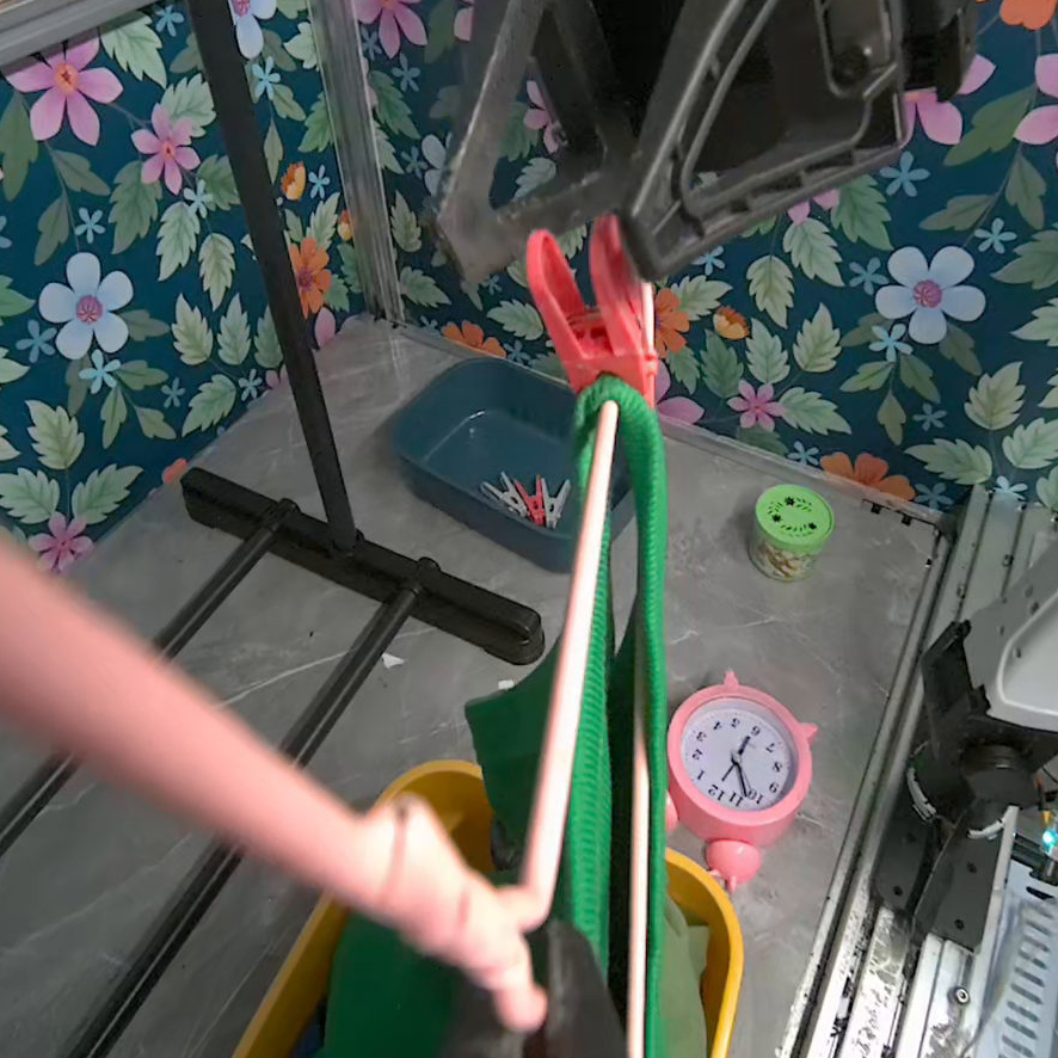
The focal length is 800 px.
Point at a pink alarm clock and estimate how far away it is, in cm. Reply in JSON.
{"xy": [740, 768], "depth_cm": 59.9}
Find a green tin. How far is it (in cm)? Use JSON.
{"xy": [791, 526], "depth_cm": 71.2}
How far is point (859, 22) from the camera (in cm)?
16.4
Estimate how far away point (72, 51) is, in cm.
62.2
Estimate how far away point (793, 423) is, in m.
0.872
